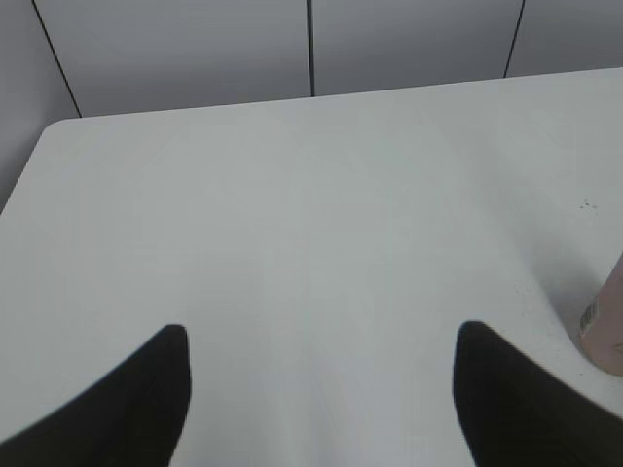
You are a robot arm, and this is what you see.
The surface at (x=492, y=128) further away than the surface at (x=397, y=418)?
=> Yes.
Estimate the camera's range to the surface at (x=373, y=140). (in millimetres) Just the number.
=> 616
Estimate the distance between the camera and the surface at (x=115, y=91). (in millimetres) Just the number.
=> 736
